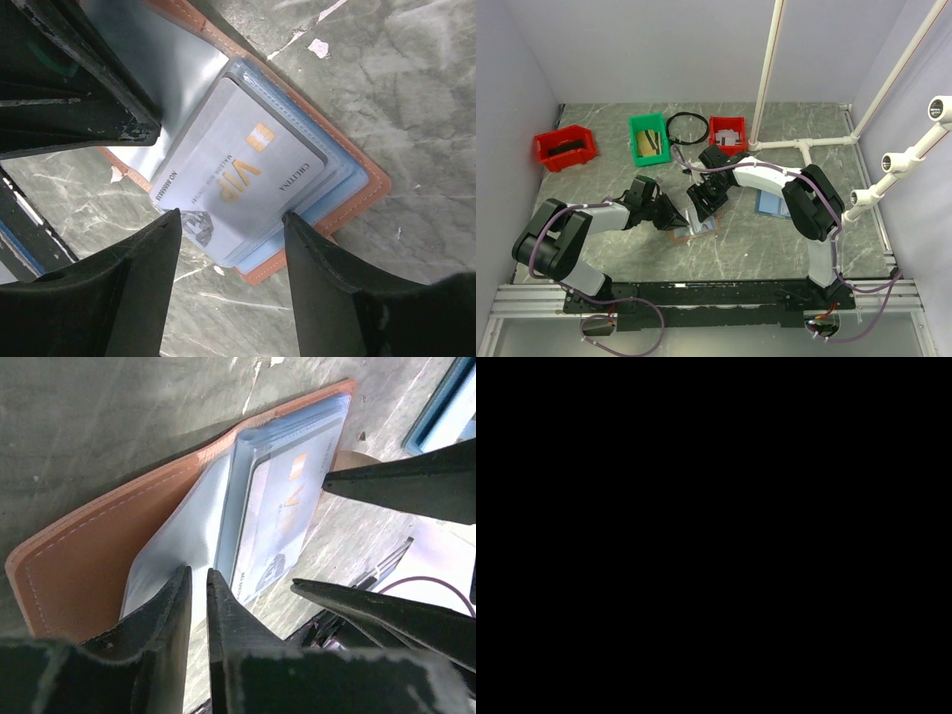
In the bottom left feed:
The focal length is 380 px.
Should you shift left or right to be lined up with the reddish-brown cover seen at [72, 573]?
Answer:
left
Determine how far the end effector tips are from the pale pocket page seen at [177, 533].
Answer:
1 inch
